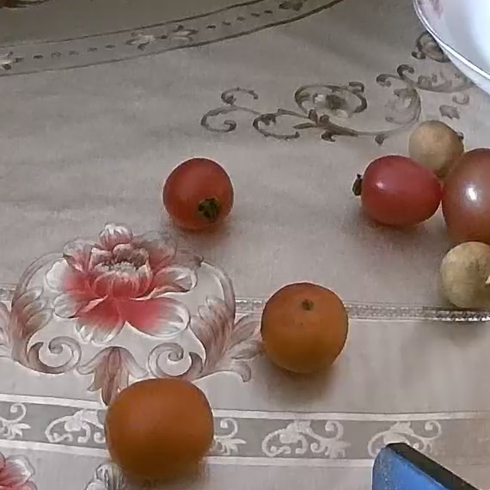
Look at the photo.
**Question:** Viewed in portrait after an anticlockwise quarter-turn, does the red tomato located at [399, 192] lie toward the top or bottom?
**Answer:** top

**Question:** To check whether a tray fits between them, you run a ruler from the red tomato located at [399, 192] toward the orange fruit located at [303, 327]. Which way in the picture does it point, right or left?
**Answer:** left

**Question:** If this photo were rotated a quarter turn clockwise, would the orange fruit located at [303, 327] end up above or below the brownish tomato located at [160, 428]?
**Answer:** below

